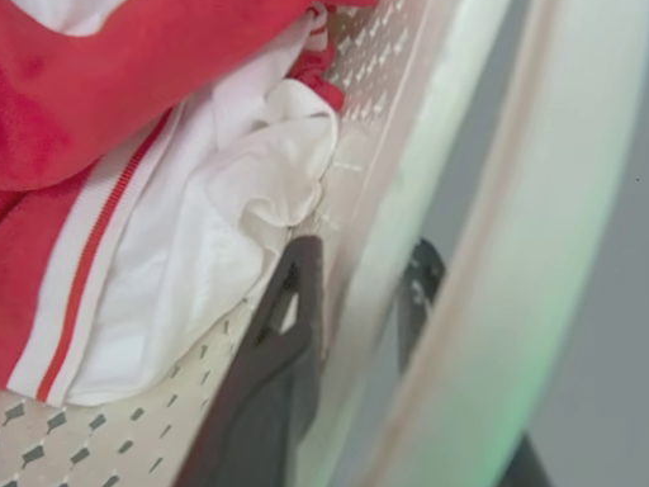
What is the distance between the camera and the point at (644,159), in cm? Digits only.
43
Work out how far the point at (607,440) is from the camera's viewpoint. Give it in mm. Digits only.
443
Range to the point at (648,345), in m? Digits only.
0.44
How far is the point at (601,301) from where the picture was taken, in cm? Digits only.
44
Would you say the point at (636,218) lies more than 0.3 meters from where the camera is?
yes
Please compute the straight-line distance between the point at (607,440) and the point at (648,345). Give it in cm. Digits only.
7
